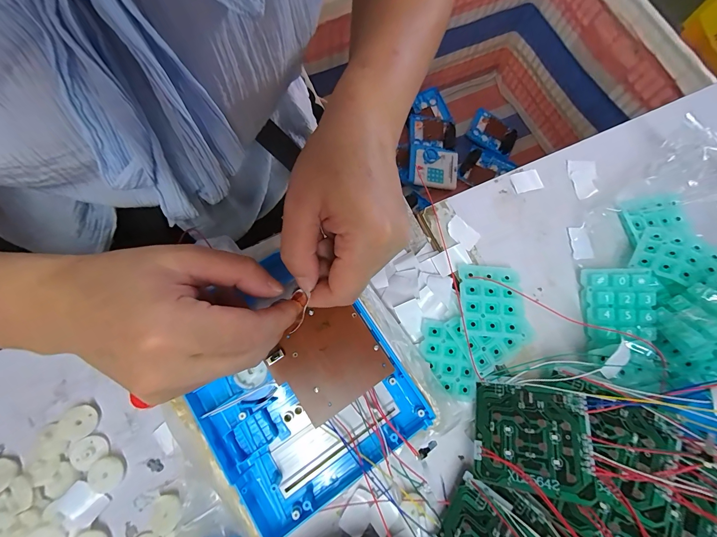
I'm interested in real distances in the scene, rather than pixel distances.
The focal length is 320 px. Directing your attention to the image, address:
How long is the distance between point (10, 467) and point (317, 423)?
0.758 feet

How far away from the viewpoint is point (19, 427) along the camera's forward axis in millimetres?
247

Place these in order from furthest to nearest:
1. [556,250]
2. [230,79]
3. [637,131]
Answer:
[637,131] → [556,250] → [230,79]

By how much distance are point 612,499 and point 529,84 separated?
4.061ft

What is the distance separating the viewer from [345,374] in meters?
0.231

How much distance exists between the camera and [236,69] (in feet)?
0.639

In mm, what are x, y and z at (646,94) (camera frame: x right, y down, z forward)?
(706, -427, 795)

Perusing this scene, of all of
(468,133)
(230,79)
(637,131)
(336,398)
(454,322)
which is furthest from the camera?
(468,133)

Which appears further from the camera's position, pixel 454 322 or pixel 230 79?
pixel 454 322

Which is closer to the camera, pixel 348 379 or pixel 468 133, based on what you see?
pixel 348 379

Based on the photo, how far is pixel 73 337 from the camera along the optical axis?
0.526ft

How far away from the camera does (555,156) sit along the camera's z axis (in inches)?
12.75

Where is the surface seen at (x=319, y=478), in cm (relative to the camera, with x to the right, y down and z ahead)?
(-2.7, 14.3, 22.0)

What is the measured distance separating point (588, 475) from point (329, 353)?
0.182 m

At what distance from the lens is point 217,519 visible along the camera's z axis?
0.755ft

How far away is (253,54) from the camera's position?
19.7cm

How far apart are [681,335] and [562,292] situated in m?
0.080

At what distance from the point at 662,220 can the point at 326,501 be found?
1.222 ft

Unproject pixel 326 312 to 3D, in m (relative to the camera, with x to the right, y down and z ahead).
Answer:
(-0.024, 0.033, 0.242)

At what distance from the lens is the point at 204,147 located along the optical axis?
19.6 cm

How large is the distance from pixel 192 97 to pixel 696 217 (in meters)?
0.434

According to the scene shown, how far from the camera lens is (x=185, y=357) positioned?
15.0cm

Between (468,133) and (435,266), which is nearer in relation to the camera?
(435,266)
